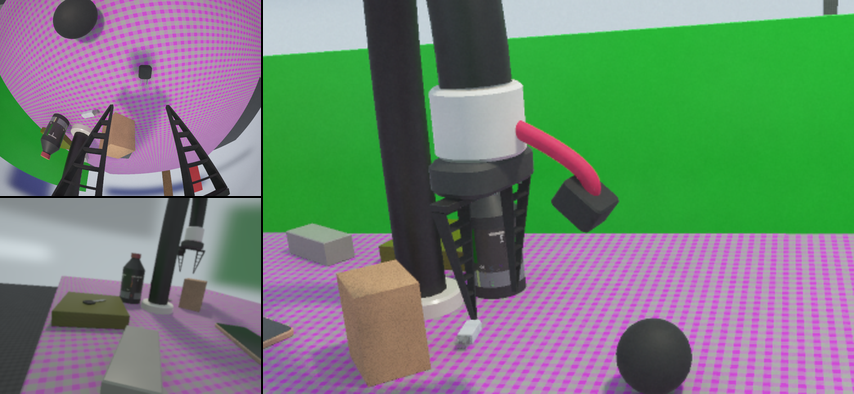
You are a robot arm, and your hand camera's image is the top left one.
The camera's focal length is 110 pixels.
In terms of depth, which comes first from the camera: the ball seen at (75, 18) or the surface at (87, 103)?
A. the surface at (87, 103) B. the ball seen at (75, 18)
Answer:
B
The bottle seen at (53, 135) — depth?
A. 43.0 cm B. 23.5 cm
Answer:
B
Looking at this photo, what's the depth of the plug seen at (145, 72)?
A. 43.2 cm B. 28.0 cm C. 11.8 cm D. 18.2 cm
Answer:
D
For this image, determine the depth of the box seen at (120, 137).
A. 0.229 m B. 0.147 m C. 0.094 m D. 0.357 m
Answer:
A
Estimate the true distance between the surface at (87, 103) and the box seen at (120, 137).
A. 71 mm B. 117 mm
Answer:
B
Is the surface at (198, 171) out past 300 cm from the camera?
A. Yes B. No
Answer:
B
